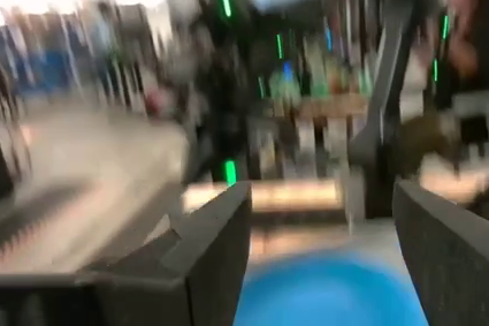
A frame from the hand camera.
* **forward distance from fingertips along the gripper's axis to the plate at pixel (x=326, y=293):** 30.0 cm
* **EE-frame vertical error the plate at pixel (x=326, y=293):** Down by 31.5 cm
